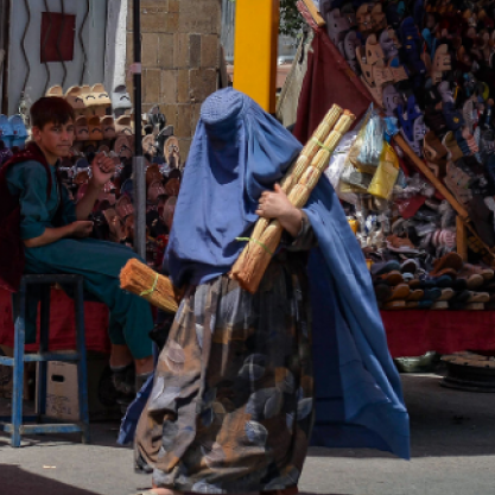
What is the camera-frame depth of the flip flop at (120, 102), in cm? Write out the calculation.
Opposite edges: (118, 85), (123, 114)
True span across the line of sight ~ 28.0 cm
Span in the image = sqrt((123 - 118)**2 + (114 - 85)**2) = 29 px
Focal length ~ 1300 px
Distance = focal length * true span / span in the image = 1300 * 28.0 / 29 = 1255.2 cm
